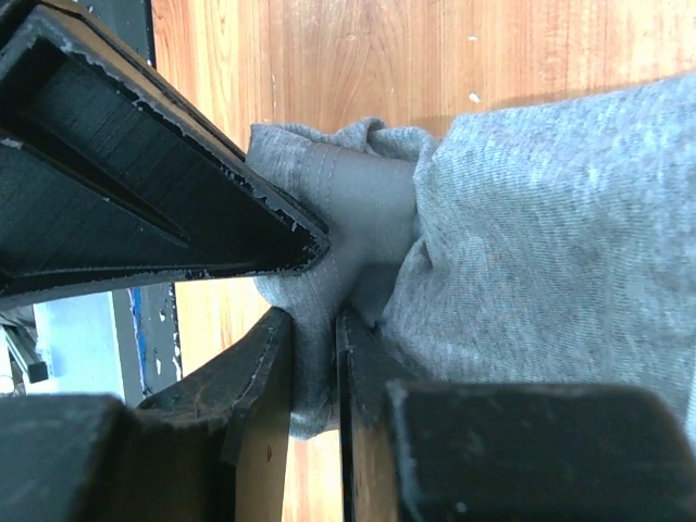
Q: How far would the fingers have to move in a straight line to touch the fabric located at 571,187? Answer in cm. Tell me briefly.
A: About 8.6 cm from the fabric located at 571,187.
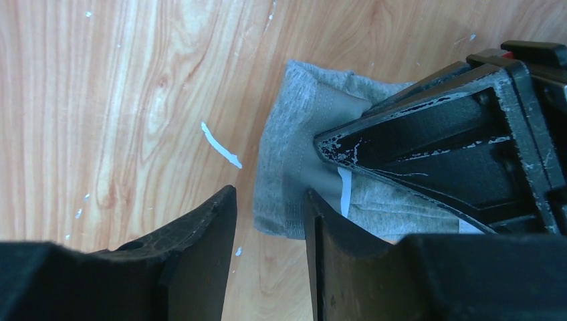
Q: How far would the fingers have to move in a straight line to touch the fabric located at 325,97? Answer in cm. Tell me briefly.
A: About 5.7 cm from the fabric.
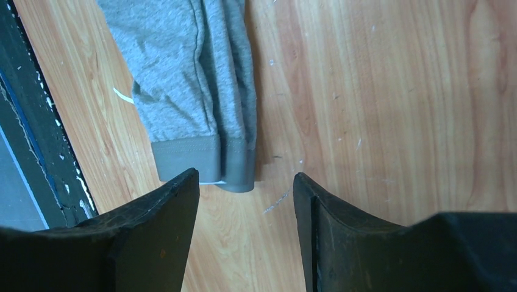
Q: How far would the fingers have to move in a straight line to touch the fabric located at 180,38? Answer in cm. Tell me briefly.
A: About 9.4 cm from the fabric.
